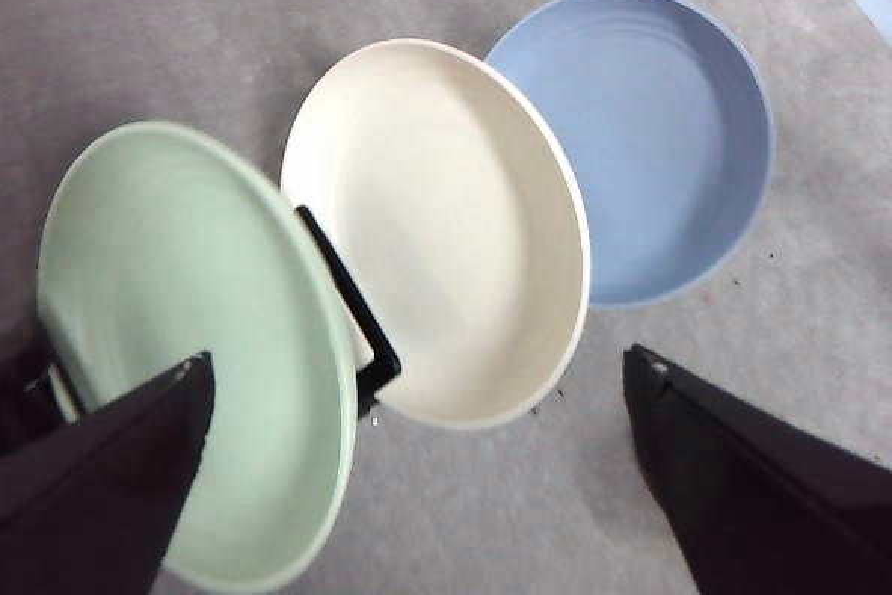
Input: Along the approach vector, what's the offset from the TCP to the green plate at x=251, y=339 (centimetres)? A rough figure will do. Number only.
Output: 15
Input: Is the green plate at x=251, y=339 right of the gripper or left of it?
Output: left
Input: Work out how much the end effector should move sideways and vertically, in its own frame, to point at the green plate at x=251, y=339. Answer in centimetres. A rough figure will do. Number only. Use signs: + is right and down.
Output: [-7, 8]
